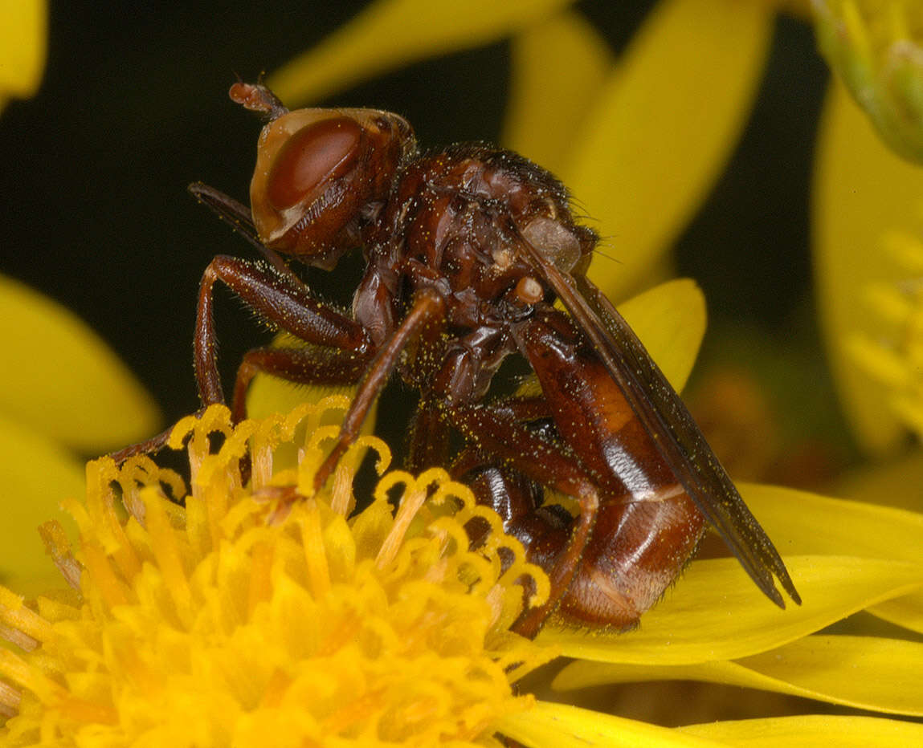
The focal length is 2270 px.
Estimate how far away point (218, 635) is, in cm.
2.9
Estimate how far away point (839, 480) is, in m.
0.042
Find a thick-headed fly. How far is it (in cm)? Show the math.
Position in the image: (454, 341)
Edges: (233, 97), (782, 604)
Span in the image = √((782 − 233)² + (604 − 97)²) = 747 px
True span ≈ 1.0 cm
Distance = focal length × true span ÷ span in the image = 2270 × 1.0 ÷ 747 = 3.0 cm
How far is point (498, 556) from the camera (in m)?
0.031
